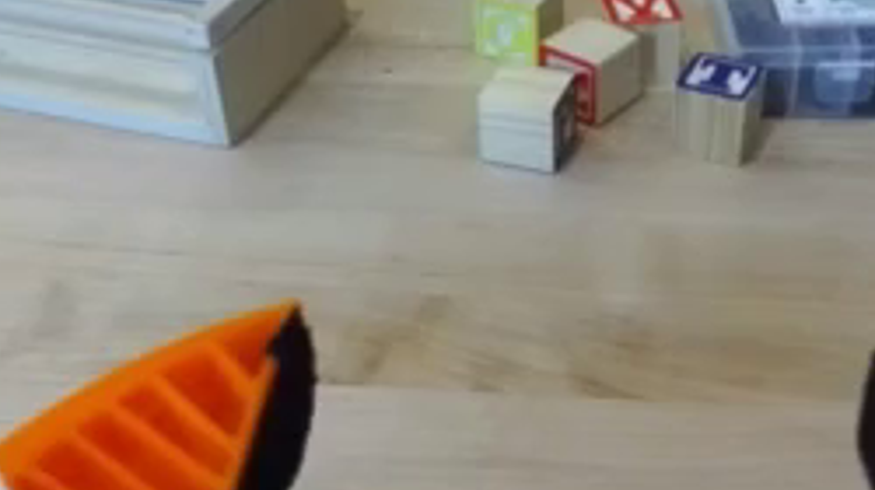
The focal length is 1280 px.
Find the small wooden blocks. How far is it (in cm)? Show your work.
Position in the image: (596, 68)
Edges: (581, 21), (628, 106)
Apparent size = √((628 − 581)² + (106 − 21)²) = 97 px
Real size ≈ 3.9 cm
Distance = focal length × real size / apparent size = 1280 × 3.9 / 97 = 51.5 cm
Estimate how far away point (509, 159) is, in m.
0.494
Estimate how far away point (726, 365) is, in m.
0.413
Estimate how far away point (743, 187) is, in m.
0.488
